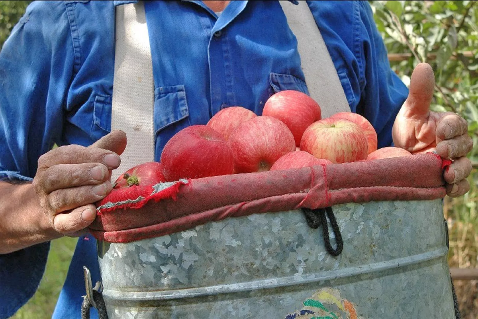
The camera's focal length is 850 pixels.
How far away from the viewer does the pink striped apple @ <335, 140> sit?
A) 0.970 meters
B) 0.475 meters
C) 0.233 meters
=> A
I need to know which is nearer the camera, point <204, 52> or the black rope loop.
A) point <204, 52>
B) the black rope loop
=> B
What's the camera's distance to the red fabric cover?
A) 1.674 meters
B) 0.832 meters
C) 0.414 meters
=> B
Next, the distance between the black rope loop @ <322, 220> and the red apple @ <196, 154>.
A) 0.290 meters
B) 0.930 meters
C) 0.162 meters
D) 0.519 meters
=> C
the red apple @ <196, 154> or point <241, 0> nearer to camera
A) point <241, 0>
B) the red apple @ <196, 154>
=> B
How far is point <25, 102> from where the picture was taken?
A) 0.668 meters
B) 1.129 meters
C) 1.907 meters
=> B
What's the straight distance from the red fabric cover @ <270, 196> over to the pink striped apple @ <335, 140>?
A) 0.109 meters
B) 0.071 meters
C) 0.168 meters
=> C
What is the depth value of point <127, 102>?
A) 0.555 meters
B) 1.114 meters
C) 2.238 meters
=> B
